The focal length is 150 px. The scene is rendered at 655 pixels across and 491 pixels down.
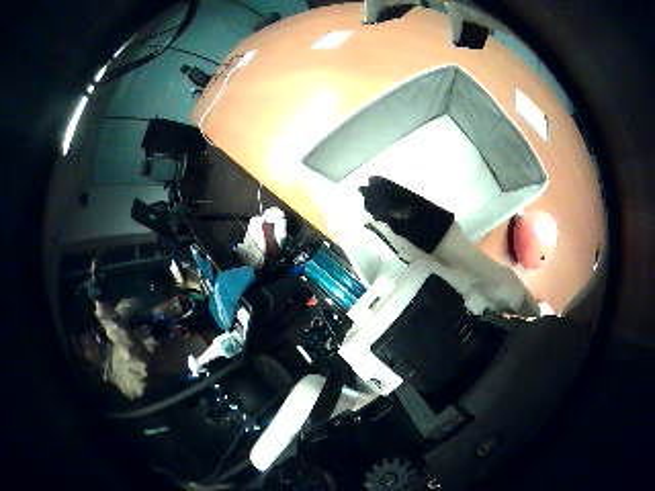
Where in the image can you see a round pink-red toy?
[533,238]

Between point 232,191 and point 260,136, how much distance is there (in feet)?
5.896

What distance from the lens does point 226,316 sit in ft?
1.524

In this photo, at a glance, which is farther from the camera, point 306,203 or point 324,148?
point 306,203

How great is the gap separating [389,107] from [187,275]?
104.5 cm

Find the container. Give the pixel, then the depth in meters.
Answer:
[420, 144], 0.264 meters

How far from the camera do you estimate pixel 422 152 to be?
0.265m

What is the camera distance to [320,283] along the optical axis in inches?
18.51

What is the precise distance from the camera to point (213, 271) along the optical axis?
0.519m

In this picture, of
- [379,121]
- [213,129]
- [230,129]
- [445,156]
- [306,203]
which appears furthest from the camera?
[213,129]

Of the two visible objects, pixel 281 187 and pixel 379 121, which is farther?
pixel 281 187

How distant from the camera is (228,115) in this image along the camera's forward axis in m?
0.609

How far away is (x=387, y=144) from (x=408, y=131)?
2.22 inches

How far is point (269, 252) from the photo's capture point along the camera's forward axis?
1.084 meters

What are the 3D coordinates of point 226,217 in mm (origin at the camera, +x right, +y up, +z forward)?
(-722, 174, 1002)

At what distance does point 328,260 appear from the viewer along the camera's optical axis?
0.452m

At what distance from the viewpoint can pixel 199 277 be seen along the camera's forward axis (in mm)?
636

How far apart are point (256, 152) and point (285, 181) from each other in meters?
0.211

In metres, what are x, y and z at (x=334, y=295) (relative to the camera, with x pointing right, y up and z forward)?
(0.030, -0.164, 0.451)
